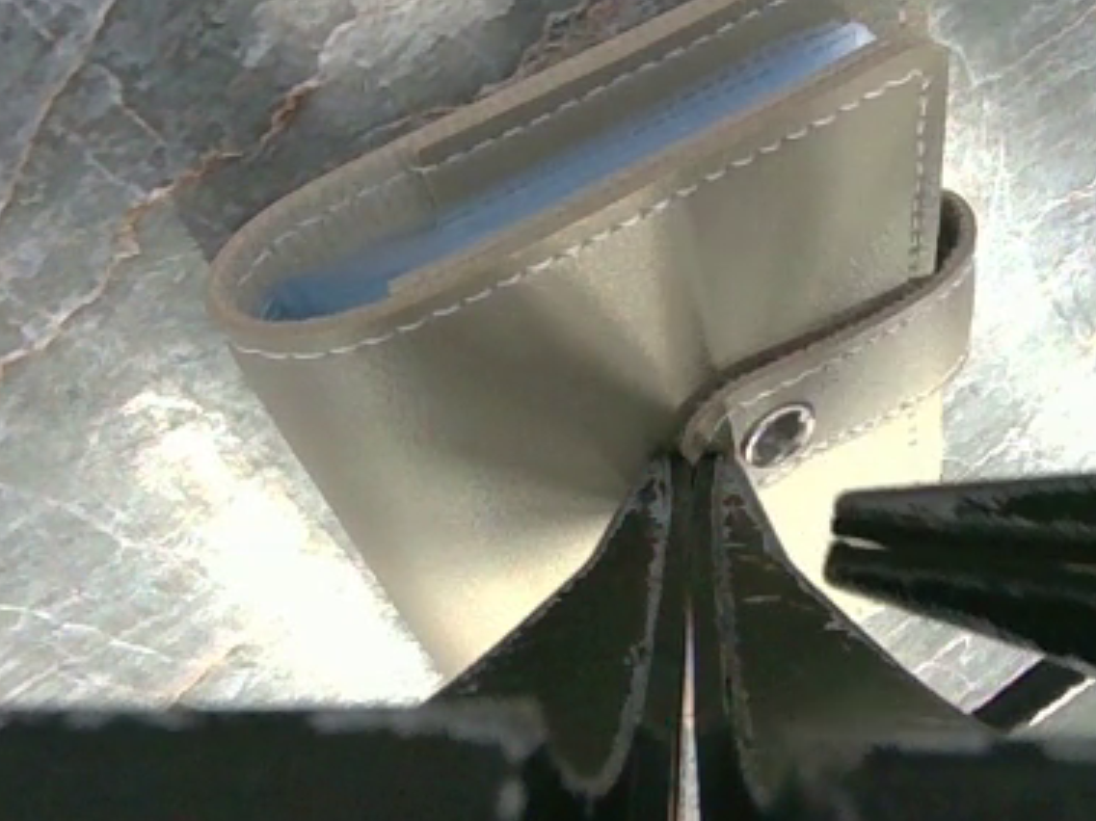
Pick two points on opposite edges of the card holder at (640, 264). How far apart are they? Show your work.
Actual size ≈ 7.3 cm
Edges: (318, 485), (946, 196)
Apparent size = √((946 - 318)² + (485 - 196)²) = 691 px
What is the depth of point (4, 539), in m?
0.124
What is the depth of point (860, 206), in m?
0.132
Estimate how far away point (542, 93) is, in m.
0.121
